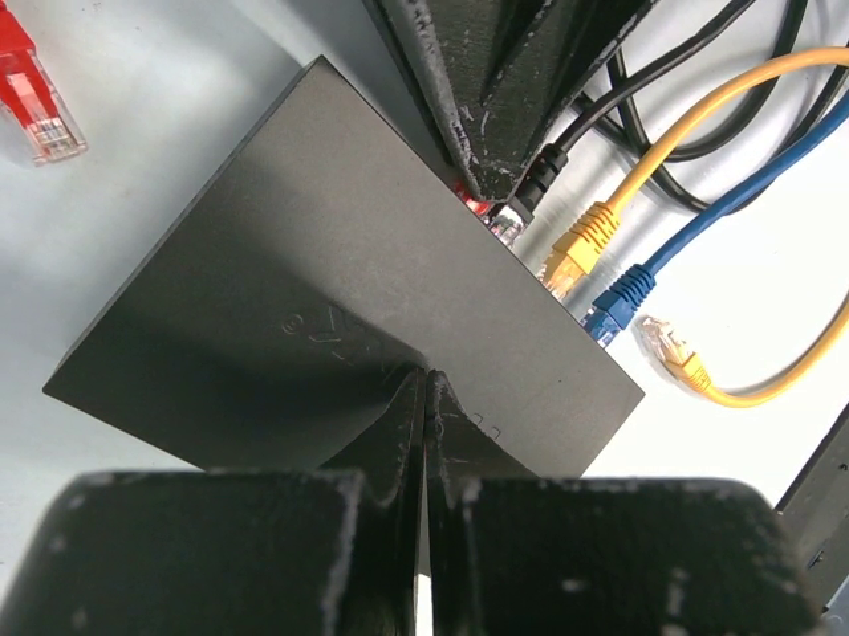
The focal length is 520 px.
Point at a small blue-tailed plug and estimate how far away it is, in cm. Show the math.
Location: (614, 310)
Endpoints: (607, 291), (633, 317)
Size in pixels = sqrt((633 - 607)^2 + (317 - 291)^2) = 37 px
Actual size ≈ 1.3 cm
Distance = focal length * actual size / size in pixels = 520 * 1.3 / 37 = 18.3 cm
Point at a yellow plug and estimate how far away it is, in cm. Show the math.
Location: (576, 252)
Endpoints: (565, 234), (594, 263)
Size in pixels = sqrt((594 - 565)^2 + (263 - 234)^2) = 41 px
Actual size ≈ 1.4 cm
Distance = focal length * actual size / size in pixels = 520 * 1.4 / 41 = 17.8 cm
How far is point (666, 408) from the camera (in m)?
0.24
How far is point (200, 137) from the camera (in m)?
0.13
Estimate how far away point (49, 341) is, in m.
0.13
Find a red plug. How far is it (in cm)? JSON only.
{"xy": [31, 98], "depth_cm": 11.4}
